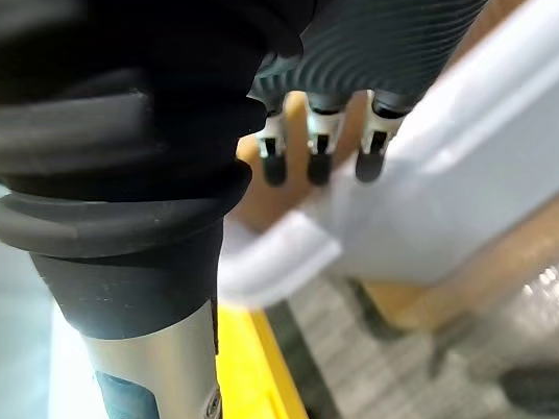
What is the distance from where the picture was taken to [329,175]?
178mm

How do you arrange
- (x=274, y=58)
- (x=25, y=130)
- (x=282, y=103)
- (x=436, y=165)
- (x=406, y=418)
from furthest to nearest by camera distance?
(x=406, y=418) > (x=436, y=165) > (x=282, y=103) > (x=274, y=58) > (x=25, y=130)

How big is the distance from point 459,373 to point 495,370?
5.0 centimetres

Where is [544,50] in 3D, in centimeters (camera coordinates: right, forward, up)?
(11.4, 13.6, 6.8)

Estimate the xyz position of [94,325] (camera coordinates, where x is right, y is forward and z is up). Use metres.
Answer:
(-0.044, 0.074, -0.027)

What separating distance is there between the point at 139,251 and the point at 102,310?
2.0 cm

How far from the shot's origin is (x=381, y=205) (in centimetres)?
18.6

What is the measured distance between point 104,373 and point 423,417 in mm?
575

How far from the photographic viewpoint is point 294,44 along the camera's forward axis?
0.070 metres

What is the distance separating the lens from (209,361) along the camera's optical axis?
9.5 centimetres

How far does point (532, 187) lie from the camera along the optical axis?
300 millimetres

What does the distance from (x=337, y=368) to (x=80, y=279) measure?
626mm

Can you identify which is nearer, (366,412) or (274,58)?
(274,58)

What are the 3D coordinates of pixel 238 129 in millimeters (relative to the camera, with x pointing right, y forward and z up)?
(-9, 68, 17)

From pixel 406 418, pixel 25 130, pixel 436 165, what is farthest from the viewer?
pixel 406 418

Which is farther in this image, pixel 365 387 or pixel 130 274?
pixel 365 387

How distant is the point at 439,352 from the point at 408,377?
68mm

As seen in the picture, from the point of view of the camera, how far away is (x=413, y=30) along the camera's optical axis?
8.2 centimetres

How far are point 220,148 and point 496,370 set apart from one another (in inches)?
22.63

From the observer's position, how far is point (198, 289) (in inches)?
3.14

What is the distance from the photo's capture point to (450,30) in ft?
0.275

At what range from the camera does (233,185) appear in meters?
0.070
